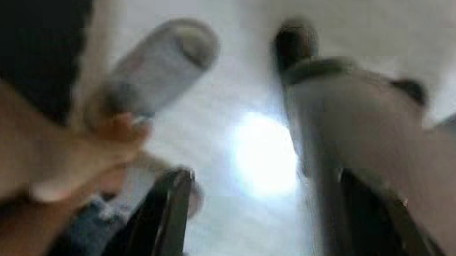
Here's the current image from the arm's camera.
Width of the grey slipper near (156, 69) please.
10.5cm or so.
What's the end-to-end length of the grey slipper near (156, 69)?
Around 23.3cm long.
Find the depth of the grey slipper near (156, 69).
60.4cm or so.
